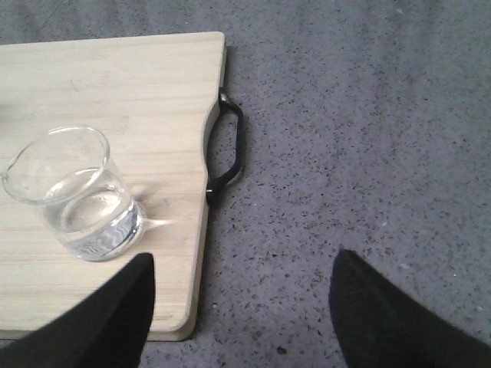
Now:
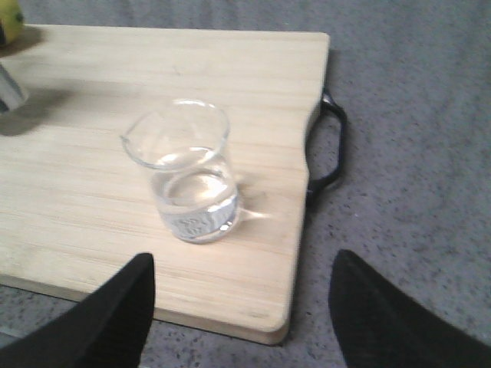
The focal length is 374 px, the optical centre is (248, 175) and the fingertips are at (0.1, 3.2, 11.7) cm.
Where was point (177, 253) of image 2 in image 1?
[84, 274]
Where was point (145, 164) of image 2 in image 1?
[31, 201]
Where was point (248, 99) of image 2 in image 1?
[148, 107]
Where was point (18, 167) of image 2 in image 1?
out of view
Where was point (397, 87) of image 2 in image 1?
[289, 77]
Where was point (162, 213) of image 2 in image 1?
[62, 241]
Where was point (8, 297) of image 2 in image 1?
out of view
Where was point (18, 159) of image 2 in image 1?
out of view
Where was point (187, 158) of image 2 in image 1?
[76, 183]
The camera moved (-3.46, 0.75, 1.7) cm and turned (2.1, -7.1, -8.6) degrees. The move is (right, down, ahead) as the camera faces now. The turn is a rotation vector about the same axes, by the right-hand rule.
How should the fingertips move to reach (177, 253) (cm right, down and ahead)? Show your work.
Match in image 1: (84, 274)
Lens distortion: small
Corrected for the turn = (84, 274) rotated by (-2.1, 7.1, 8.6) degrees = (122, 262)
Shift in x = 122 - 177 = -55 px
Pixels from centre = 122 - 248 = -126 px
Depth = (focal length * move right - pixels from centre * move ahead) / shift = (374 * (-3.46) - (-126) * 1.7) / (-55) = (-1294.04 - (-214.2)) / (-55) = -1079.84 / (-55) = 19.6 cm
Right of the camera = (x - centre x) * depth / focal length = (177 - 248) * 19.6 / 374 = -3.7 cm
Down from the camera = (y - centre y) * depth / focal length = (253 - 175) * 19.6 / 374 = 4.1 cm
Offset = (right, down, depth) - fingertips = (-3.7, 4.1, 19.6) - (0.1, 3.2, 11.7) = (-3.8, 0.9, 7.9) cm
If I closed now, would that point be between the fingertips? no
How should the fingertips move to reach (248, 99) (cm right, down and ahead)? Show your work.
Match in image 1: (148, 107)
Lens distortion: small
Corrected for the turn = (148, 107) rotated by (-2.1, 7.1, 8.6) degrees = (206, 112)
Shift in x = 206 - 248 = -42 px
Pixels from centre = 206 - 248 = -42 px
Depth = (focal length * move right - pixels from centre * move ahead) / shift = (374 * (-3.46) - (-42) * 1.7) / (-42) = (-1294.04 - (-71.4)) / (-42) = -1222.64 / (-42) = 29.1 cm
Right of the camera = (x - centre x) * depth / focal length = (248 - 248) * 29.1 / 374 = 0.0 cm
Down from the camera = (y - centre y) * depth / focal length = (99 - 175) * 29.1 / 374 = -5.9 cm
Offset = (right, down, depth) - fingertips = (0.0, -5.9, 29.1) - (0.1, 3.2, 11.7) = (-0.1, -9.1, 17.4) cm
If I closed now, would that point be between the fingertips? no
